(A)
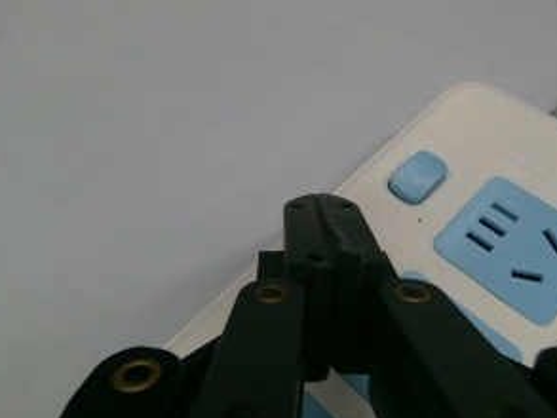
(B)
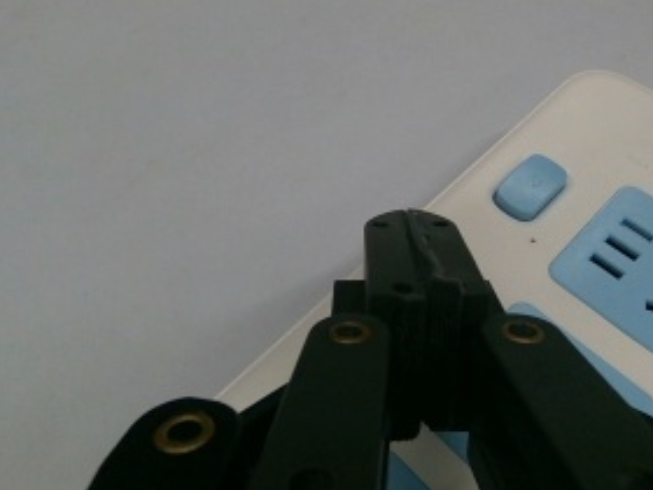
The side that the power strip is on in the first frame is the right.
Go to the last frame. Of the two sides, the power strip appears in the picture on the right.
